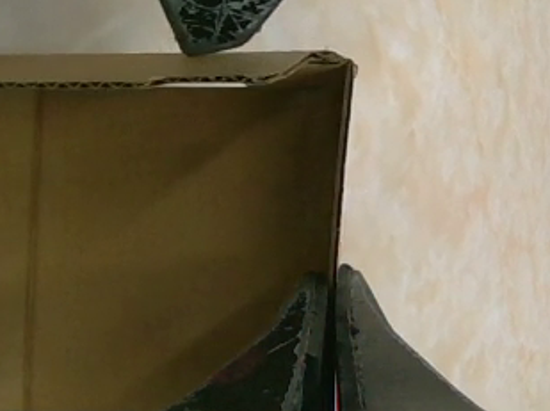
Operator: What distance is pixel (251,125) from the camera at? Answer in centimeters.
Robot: Approximately 15.5 centimeters.
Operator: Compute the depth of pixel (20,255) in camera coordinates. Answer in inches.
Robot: Approximately 6.8 inches.
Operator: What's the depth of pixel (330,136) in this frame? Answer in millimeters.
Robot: Approximately 145 millimeters.
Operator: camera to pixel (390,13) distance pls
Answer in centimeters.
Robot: Approximately 32.3 centimeters.
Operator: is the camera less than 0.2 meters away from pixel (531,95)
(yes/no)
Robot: No.
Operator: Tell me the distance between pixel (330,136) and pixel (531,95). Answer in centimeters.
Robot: Approximately 39.6 centimeters.
